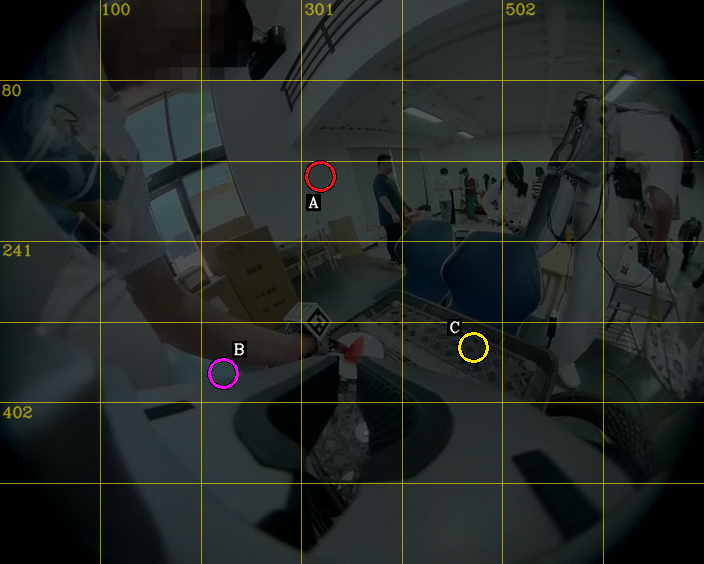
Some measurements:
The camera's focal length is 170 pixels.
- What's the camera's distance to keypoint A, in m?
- 3.33 meters
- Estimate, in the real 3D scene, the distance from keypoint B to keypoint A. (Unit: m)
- 3.93 meters
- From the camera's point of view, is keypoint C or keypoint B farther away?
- Keypoint B
